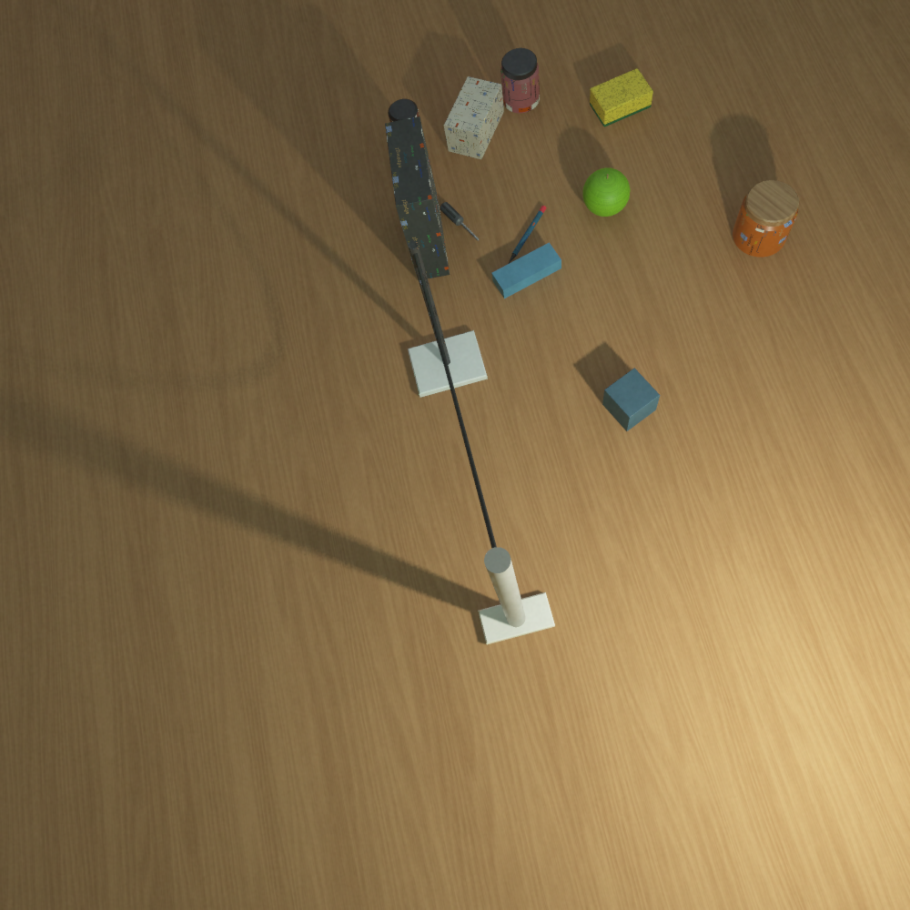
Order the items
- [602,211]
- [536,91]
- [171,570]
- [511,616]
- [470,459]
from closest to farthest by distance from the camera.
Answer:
[470,459] < [511,616] < [171,570] < [602,211] < [536,91]

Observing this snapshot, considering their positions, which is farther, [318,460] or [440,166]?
[440,166]

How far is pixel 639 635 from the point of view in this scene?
47.98 inches

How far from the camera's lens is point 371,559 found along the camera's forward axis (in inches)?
51.48

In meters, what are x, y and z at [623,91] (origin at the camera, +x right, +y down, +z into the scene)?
(0.310, -0.667, 1.511)

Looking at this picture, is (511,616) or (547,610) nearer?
(511,616)

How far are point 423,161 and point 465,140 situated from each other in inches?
10.09

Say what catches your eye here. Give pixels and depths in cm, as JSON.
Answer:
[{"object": "jar", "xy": [765, 218], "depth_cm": 131.7}, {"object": "screwdriver", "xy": [455, 217], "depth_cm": 148.7}]

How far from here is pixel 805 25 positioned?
1562 millimetres

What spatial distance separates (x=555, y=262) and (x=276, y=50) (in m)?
0.79

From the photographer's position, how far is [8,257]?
1.60m

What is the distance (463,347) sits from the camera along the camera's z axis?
140.0 centimetres

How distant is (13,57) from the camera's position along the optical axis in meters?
1.79

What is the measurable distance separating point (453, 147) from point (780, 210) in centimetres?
60.0

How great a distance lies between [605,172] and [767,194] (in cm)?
26.8

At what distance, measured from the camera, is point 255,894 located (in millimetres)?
1161

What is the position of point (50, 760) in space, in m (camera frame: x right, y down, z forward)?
(-0.619, 0.467, 1.260)

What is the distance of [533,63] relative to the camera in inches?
58.48
